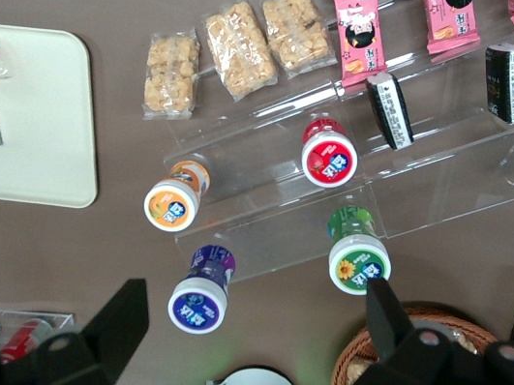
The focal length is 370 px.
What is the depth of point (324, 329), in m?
0.636
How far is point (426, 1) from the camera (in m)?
0.423
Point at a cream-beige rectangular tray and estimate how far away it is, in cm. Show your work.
Location: (42, 164)
Edge pixels: (33, 28), (33, 202)
Apparent size = 202 - 28 = 174 px
Actual size ≈ 26.7 cm
Distance from the camera = focal length · actual size / apparent size = 370 · 26.7 / 174 = 56.8 cm
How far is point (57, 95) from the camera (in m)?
0.535
